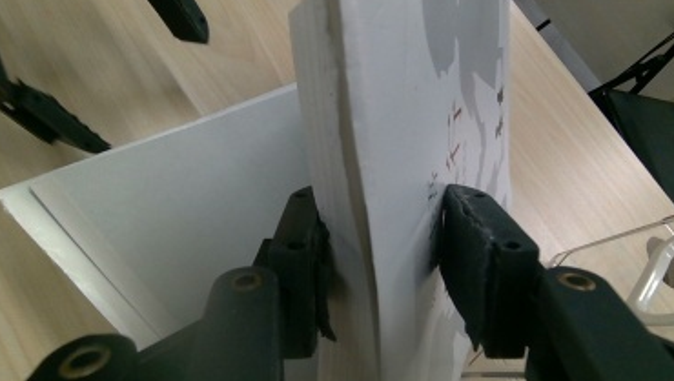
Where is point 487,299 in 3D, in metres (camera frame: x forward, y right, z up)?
(0.076, 0.029, -0.021)

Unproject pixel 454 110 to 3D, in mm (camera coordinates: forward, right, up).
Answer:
(113, 34, 23)

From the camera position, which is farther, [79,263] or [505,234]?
[79,263]

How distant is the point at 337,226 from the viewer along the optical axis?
0.269ft

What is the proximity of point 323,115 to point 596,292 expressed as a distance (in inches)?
2.22

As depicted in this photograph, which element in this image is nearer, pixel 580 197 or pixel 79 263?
pixel 79 263

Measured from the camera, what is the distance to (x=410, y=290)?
91mm

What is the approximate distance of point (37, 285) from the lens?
173 mm

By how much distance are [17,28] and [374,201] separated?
24.3 centimetres

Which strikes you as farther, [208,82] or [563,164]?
[563,164]

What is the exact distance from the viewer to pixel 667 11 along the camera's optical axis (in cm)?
116.6

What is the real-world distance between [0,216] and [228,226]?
0.318 feet

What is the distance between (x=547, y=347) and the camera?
0.068m

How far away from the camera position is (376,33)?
70 millimetres

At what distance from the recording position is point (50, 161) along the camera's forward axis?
196 mm

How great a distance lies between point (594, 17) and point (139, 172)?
5.272 feet

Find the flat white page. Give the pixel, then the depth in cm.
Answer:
(175,201), 20.6 cm

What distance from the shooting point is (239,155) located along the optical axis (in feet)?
0.751
